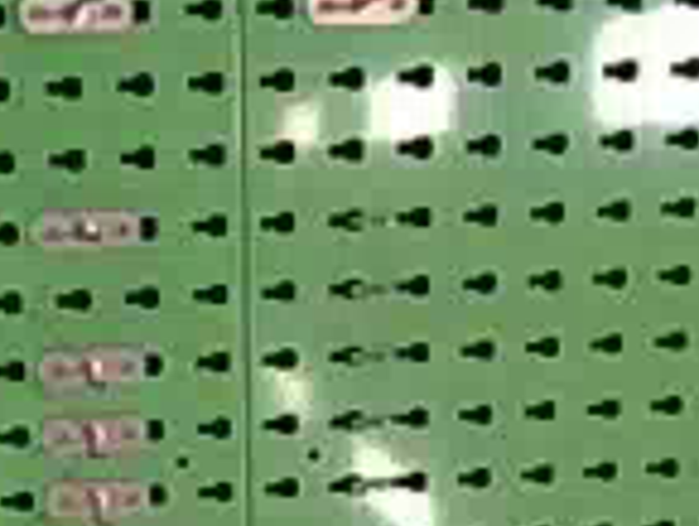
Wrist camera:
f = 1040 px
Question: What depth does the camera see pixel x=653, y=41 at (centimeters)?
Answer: 81.8 cm

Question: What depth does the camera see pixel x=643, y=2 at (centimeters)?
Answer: 81.4 cm

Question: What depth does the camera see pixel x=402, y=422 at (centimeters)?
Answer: 81.5 cm

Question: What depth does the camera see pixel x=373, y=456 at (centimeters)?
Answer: 79.6 cm

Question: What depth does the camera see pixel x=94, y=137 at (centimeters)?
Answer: 72.4 cm

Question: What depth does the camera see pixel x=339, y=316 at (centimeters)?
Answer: 77.9 cm

